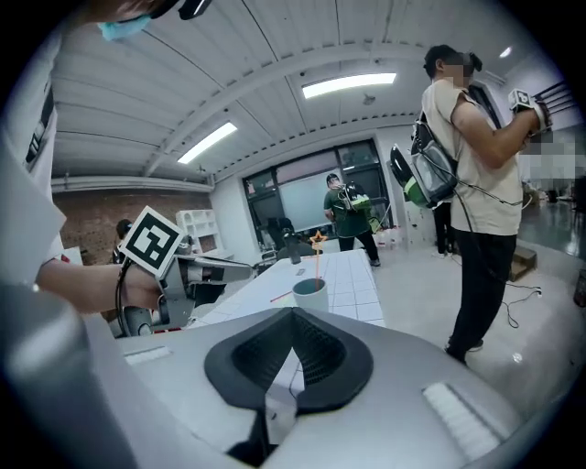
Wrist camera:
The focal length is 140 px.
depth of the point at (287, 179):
11.2ft.
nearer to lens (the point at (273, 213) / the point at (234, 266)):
The point at (234, 266).
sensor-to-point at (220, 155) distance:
8.4ft.
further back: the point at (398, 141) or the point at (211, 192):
The point at (211, 192).
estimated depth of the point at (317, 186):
10.6ft.
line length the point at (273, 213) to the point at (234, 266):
11.7ft.
